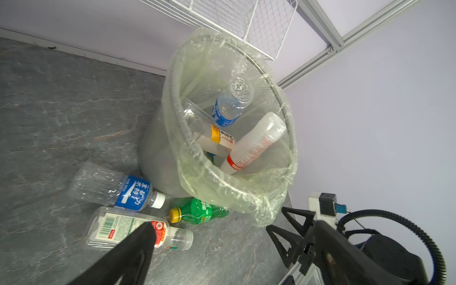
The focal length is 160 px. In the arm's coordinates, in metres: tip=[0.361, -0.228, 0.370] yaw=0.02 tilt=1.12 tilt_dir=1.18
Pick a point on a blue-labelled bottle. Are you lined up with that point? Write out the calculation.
Blue-labelled bottle: pixel (116, 187)
Going straight down, the gripper lands at: (121, 233)
Offset right in the picture: about -0.039 m
Offset up in the picture: about 0.071 m
Picture right, in the arm's axes = (cos(yaw), sin(yaw)) = (cos(0.02), sin(0.02)) = (1.000, 0.020)
Picture up, in the arm's axes = (-sin(yaw), cos(yaw)) = (-0.020, 1.000)
Move = offset right * picture right + offset up * picture up = -0.039 * (1.000, 0.020) + 0.071 * (-0.020, 1.000) = (-0.040, 0.070) m
Goal = tip + move = (0.361, -0.228) + (-0.040, 0.070) = (0.321, -0.158) m
Distance to move = sqrt((-0.040)^2 + 0.070^2) = 0.081 m
Lined up (within 0.02 m)? 0.081 >= 0.02, so no
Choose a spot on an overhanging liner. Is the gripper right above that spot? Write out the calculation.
Overhanging liner: pixel (222, 187)
Going straight down, the gripper lands at: (121, 233)
Offset right in the picture: about 0.044 m
Offset up in the picture: about 0.043 m
Picture right, in the arm's axes = (cos(yaw), sin(yaw)) = (cos(0.02), sin(0.02)) = (1.000, 0.020)
Picture up, in the arm's axes = (-sin(yaw), cos(yaw)) = (-0.020, 1.000)
Move = offset right * picture right + offset up * picture up = 0.044 * (1.000, 0.020) + 0.043 * (-0.020, 1.000) = (0.043, 0.044) m
Goal = tip + move = (0.361, -0.228) + (0.043, 0.044) = (0.404, -0.184) m
Distance to move = sqrt(0.043^2 + 0.044^2) = 0.062 m
Lined up (within 0.02 m)? 0.062 >= 0.02, so no
